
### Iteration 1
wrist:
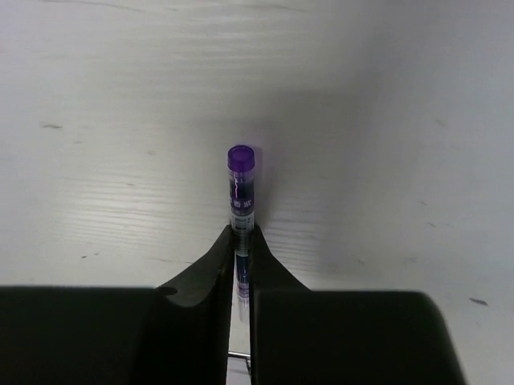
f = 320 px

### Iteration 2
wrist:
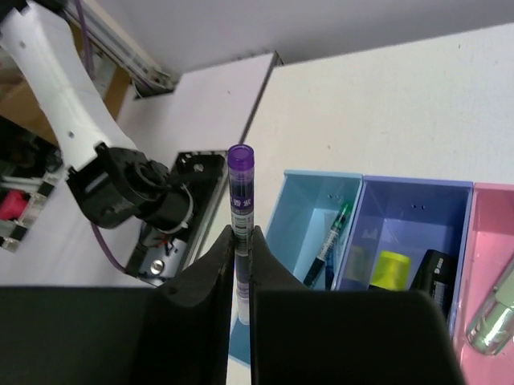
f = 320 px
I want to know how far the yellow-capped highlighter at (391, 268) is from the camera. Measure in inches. 10.3
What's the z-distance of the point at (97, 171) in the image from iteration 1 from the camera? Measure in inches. 5.3
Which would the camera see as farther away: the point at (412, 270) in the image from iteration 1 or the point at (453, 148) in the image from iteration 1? point at (412, 270) in the image from iteration 1
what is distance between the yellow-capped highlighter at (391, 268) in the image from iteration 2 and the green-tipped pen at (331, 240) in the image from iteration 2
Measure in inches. 2.5
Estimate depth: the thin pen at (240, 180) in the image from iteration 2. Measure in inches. 4.4
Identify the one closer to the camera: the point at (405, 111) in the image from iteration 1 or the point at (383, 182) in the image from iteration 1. point at (405, 111) in the image from iteration 1
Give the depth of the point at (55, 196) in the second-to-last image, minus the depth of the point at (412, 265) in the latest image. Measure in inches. -4.6
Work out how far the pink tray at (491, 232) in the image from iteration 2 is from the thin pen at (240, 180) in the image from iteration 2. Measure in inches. 9.6
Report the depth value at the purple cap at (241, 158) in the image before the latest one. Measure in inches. 4.3
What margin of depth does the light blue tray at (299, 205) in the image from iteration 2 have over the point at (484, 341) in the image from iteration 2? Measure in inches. 3.7
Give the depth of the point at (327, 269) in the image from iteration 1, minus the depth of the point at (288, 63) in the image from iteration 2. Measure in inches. -14.4
